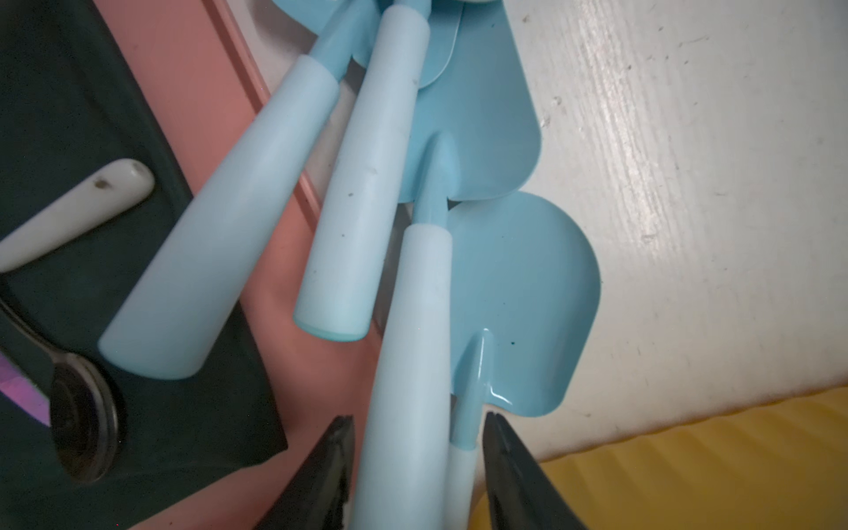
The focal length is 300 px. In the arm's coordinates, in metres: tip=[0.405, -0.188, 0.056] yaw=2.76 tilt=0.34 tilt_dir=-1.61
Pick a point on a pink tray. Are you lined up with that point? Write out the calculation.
Pink tray: at (181, 43)
Where the gripper would land: (419, 426)
Offset right in the image ≈ -0.101 m
Offset up in the image ≈ 0.128 m
Image right, in the arm's axes = (cos(yaw), sin(yaw)) = (cos(2.76), sin(2.76)) = (-0.928, 0.372)
Image up, in the arm's axes = (-sin(yaw), cos(yaw)) = (-0.372, -0.928)
Move = offset right * image right + offset up * image up = -0.101 * (-0.928, 0.372) + 0.128 * (-0.372, -0.928) = (0.046, -0.156) m
New position = tip + move = (0.405, -0.188) + (0.046, -0.156) = (0.451, -0.344) m
Distance to move = sqrt(0.046^2 + (-0.156)^2) = 0.163 m
Lined up (within 0.02 m)? 0.163 >= 0.02, so no
